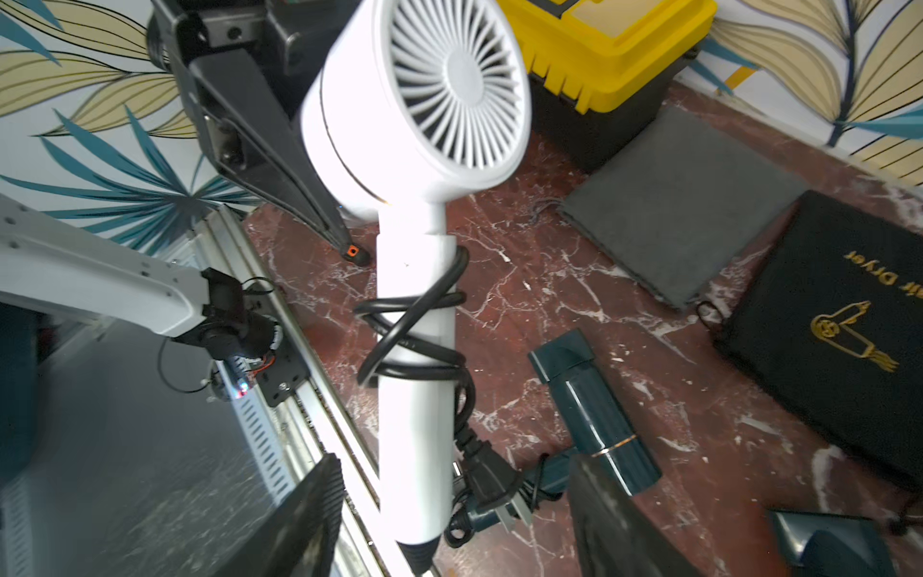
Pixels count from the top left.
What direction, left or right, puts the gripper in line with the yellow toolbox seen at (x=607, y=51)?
right

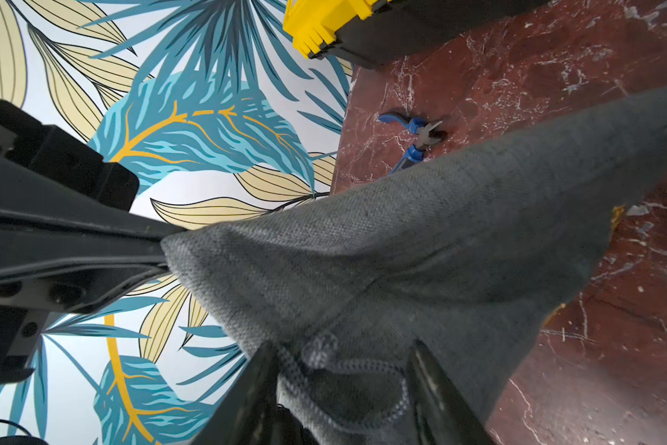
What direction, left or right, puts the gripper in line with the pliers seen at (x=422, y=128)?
right

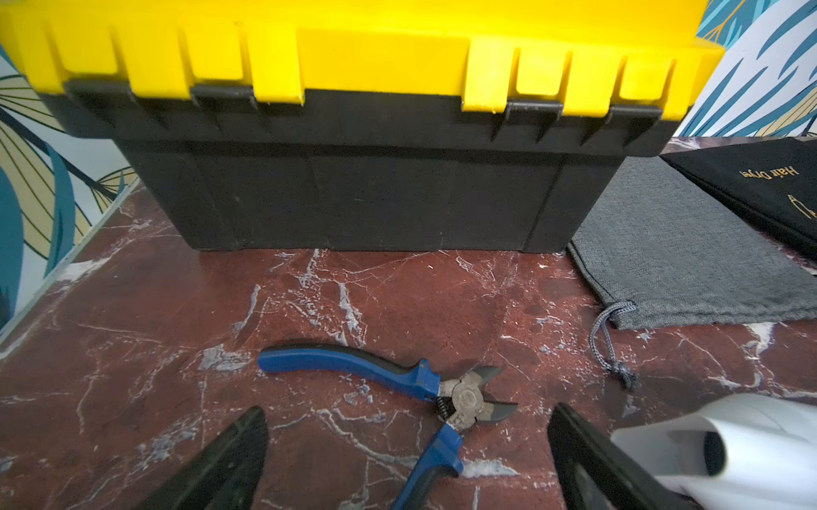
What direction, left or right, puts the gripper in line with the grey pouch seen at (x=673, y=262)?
right

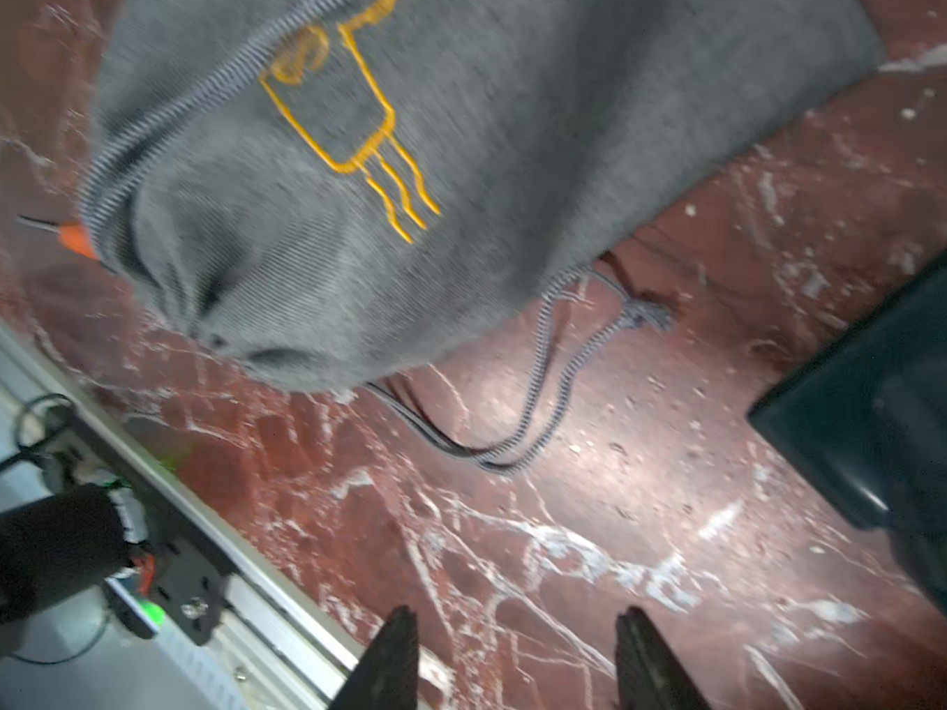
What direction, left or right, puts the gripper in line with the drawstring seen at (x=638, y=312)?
right

